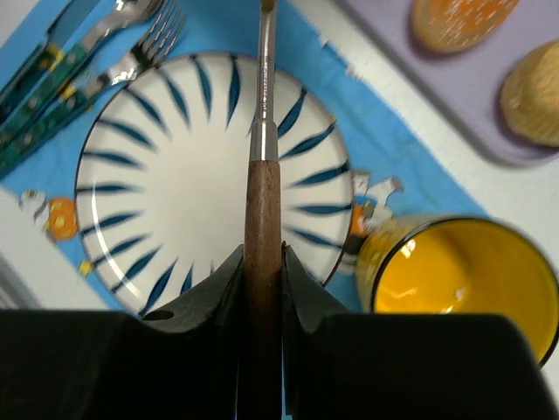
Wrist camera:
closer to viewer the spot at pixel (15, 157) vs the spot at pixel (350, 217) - the spot at pixel (350, 217)
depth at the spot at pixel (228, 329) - 8.4 centimeters
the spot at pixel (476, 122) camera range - 23.1 centimeters
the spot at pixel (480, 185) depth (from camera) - 23.6 centimeters
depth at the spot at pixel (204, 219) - 25.3 centimeters
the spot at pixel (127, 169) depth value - 25.7 centimeters
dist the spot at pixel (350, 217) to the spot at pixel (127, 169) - 16.9 centimeters
